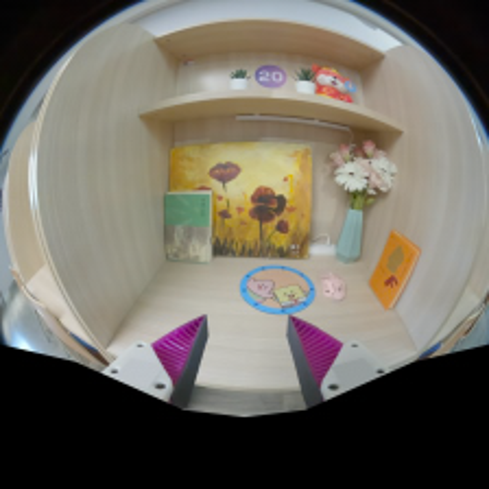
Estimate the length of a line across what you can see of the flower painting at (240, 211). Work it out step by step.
Physical size ≈ 38.6 cm
Edges: (240, 142), (240, 254)
Size in the image = 254 - 142 = 112 px
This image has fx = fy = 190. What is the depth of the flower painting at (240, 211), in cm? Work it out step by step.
Depth = focal length · physical size / size in the image = 190 · 38.6 / 112 = 65.5 cm
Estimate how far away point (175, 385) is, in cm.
6.4
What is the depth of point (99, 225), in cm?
31.7
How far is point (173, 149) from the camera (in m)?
0.604
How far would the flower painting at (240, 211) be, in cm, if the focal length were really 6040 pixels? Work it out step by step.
Depth = focal length · physical size / size in the image = 6040 · 38.6 / 112 = 2081.6 cm
